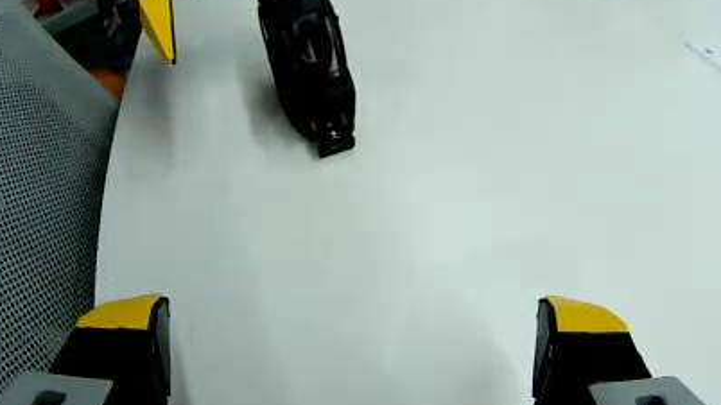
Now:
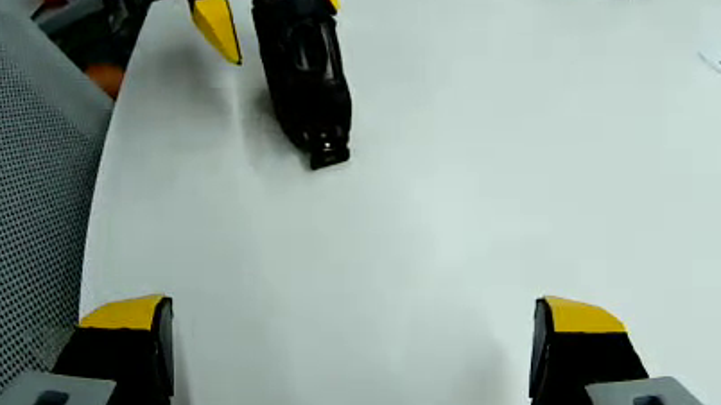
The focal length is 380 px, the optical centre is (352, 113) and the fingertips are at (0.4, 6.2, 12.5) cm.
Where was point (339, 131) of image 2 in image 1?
[344, 120]
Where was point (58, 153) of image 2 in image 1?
[65, 151]
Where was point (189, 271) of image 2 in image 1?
[190, 272]
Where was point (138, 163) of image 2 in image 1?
[146, 162]
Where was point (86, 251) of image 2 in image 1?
[99, 252]
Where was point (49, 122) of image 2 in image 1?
[54, 121]
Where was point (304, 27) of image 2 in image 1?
[309, 22]
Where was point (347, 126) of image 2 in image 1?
[351, 115]
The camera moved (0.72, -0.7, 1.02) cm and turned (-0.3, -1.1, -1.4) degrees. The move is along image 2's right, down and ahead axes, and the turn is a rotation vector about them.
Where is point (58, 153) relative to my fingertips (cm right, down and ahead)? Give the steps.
In image 1: (65, 151)
Lens distortion: too large to triangulate
Estimated depth ≈ 22.3 cm
Right of the camera ≈ -22.2 cm
Down from the camera ≈ 3.0 cm
From the fingertips = (right, down, depth) - fingertips = (-22.2, 3.0, 22.3) - (0.4, 6.2, 12.5) = (-22.6, -3.2, 9.8) cm
Would closing now pinch that exact spot? no
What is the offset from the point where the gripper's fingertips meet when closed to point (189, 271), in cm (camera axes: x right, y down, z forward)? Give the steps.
In image 1: (190, 272)
Lens distortion: too large to triangulate
Estimated depth ≈ 16.8 cm
Right of the camera ≈ -8.3 cm
Down from the camera ≈ 8.0 cm
From the fingertips = (right, down, depth) - fingertips = (-8.3, 8.0, 16.8) - (0.4, 6.2, 12.5) = (-8.7, 1.8, 4.3) cm
Would closing now pinch that exact spot? no
